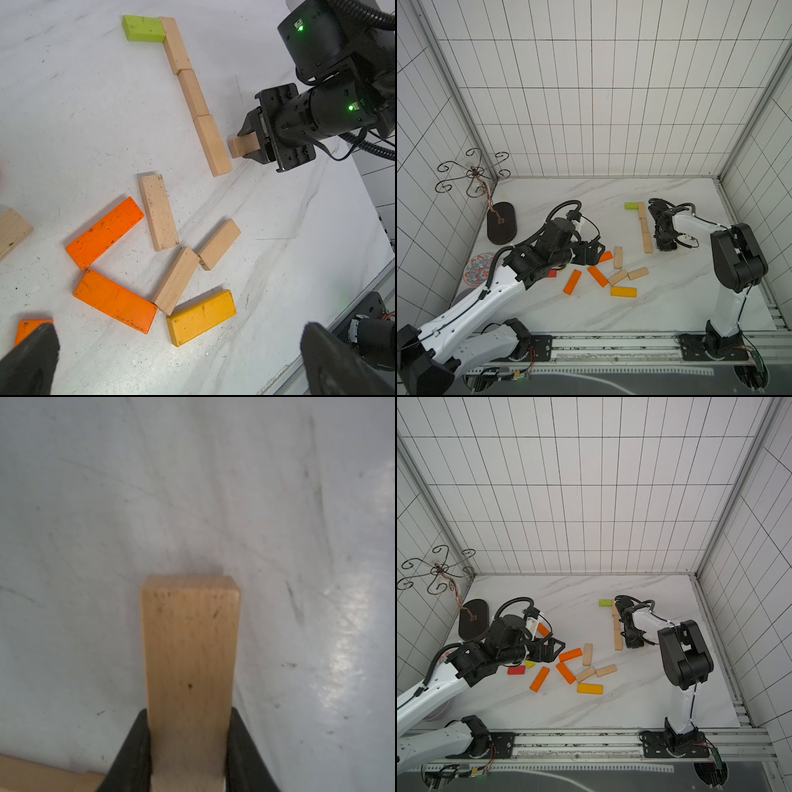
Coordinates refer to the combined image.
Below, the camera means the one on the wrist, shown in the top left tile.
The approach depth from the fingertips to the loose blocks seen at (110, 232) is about 169 mm.
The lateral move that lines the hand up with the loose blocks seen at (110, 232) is 68 mm left.
